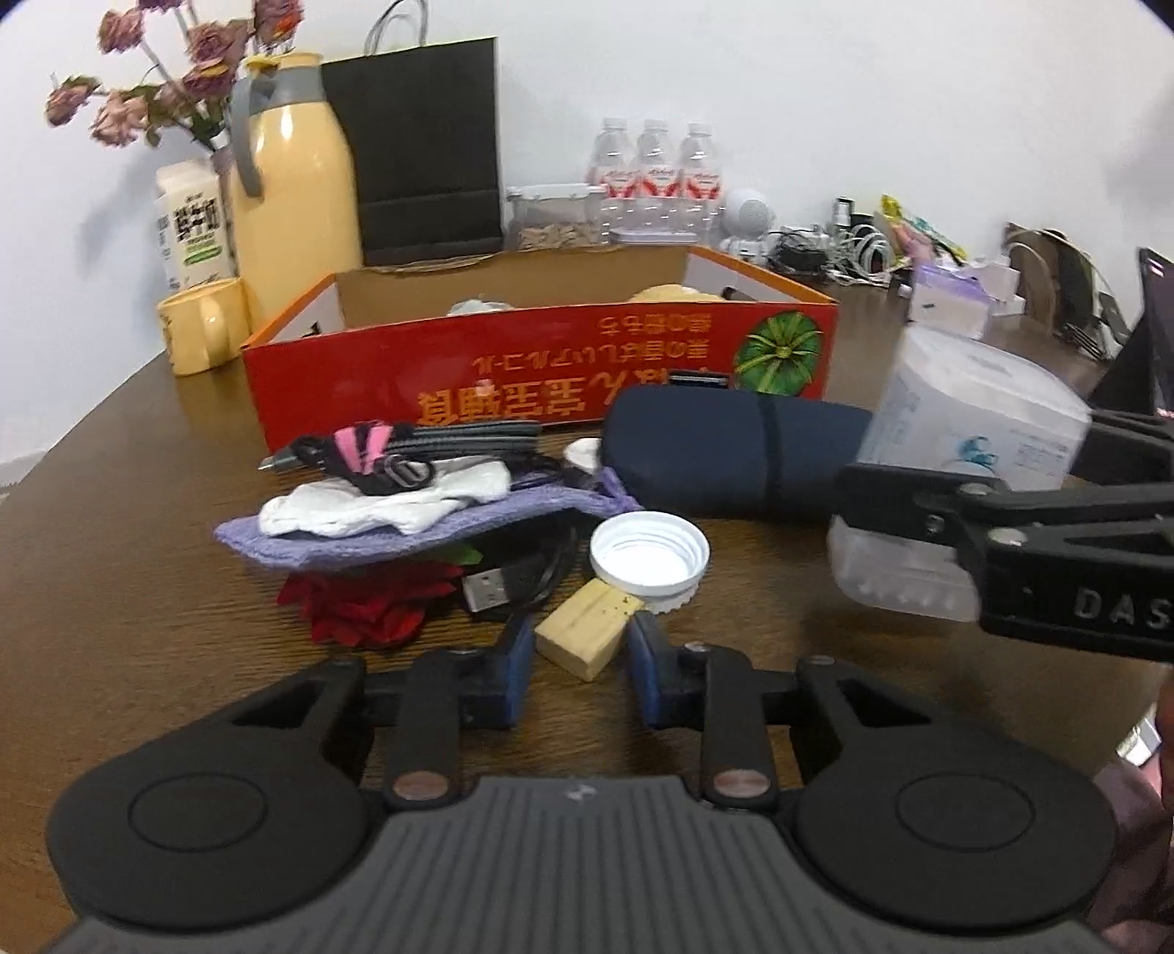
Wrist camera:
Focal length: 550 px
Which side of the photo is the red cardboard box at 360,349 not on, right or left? right
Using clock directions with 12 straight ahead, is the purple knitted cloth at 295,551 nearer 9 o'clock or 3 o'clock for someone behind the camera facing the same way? 9 o'clock
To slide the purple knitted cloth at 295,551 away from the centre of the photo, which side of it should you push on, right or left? right
